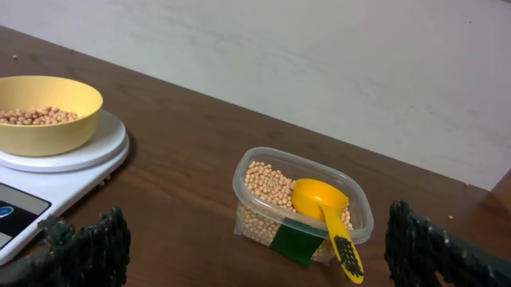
remaining fingertip advance to the white scale at pixel (x=57, y=164), in centimeters? Leave out the unit.

16.0

Nearest to the fingers out of the yellow scoop at pixel (x=323, y=207) and the pale yellow bowl at pixel (x=45, y=112)?

yellow scoop

right shift needed to reach the green label at pixel (x=293, y=241)? (Y/N)

Y

Should the end effector go left or right so it's aligned with the white scale at pixel (x=57, y=164)?

left

wrist camera: gripper needs up or down to point at the green label at pixel (x=293, y=241)?

down

How far ahead of the fingertips is the green label at pixel (x=293, y=241), measured along the gripper's pointing direction, in centimeters? Leave out the unit.

13.6

